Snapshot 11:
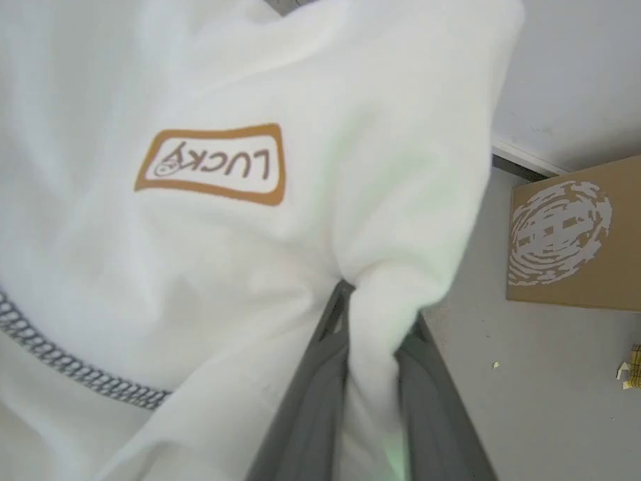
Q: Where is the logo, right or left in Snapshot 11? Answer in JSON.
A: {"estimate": "right"}
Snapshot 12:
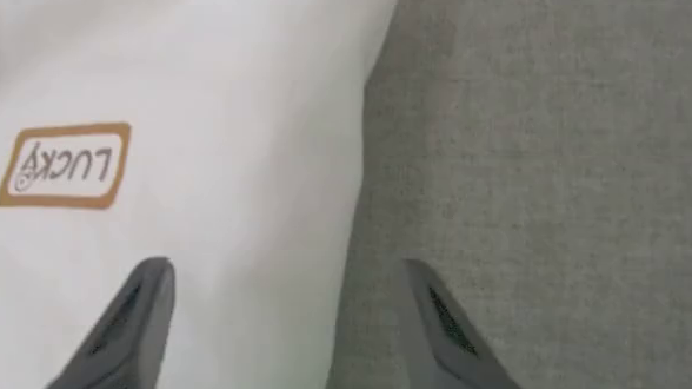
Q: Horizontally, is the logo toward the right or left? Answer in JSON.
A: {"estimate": "left"}
